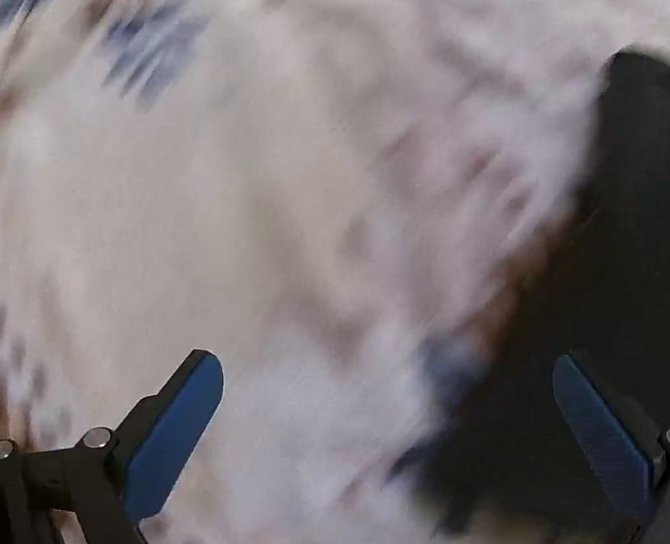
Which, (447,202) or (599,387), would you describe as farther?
(447,202)

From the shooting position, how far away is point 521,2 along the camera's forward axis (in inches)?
7.14

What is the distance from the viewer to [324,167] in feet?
0.585

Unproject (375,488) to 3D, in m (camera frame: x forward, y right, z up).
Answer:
(0.169, 0.016, -0.102)

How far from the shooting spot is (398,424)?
17.1 cm

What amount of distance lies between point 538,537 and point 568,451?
0.066 metres

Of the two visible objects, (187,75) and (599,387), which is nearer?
(599,387)

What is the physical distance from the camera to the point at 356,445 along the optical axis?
0.171 m

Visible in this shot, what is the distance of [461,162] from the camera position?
18.0cm

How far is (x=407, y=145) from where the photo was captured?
180 millimetres

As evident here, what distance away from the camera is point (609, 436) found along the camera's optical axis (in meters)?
0.070

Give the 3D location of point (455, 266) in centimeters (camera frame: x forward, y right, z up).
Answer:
(17.7, 5.4, 0.2)

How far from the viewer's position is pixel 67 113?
0.174 metres

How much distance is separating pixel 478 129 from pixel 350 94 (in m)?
0.066

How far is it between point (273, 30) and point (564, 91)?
16.0 centimetres

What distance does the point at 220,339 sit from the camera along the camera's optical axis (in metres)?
0.170

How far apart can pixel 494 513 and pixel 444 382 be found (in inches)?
3.10

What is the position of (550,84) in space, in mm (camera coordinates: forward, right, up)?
(174, 112, 99)

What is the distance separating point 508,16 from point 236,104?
16.1 centimetres

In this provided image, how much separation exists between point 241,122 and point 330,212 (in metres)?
0.062
